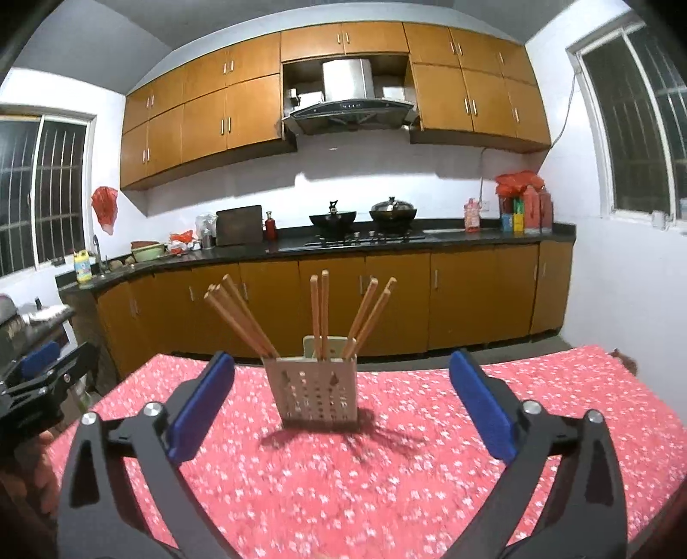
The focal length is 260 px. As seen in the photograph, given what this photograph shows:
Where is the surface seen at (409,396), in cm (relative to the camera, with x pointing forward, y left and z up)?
(44.6, -12.4, -21.5)

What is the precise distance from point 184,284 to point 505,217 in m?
2.43

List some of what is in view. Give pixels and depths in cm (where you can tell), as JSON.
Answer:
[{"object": "red floral cloth", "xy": [558, 408]}, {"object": "kitchen counter", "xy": [429, 240], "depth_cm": 149.3}, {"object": "pale perforated utensil holder", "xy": [317, 394], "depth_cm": 35.9}]

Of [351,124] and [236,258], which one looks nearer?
[236,258]

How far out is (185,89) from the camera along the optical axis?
142.0cm

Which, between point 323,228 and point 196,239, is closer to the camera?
point 323,228

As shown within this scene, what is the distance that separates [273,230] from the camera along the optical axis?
1.99 m

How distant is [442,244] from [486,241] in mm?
300

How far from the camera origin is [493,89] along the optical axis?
4.340ft

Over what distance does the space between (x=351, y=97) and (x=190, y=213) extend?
5.475 feet

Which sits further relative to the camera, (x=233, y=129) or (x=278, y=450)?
(x=233, y=129)

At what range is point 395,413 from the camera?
1.339 ft

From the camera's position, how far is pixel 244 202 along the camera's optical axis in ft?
6.62

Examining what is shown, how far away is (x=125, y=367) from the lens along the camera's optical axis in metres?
1.21

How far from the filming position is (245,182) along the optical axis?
6.487 ft

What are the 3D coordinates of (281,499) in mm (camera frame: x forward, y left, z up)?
(247, 78, -281)

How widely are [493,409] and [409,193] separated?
2.05m

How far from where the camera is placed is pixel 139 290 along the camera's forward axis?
1442 millimetres
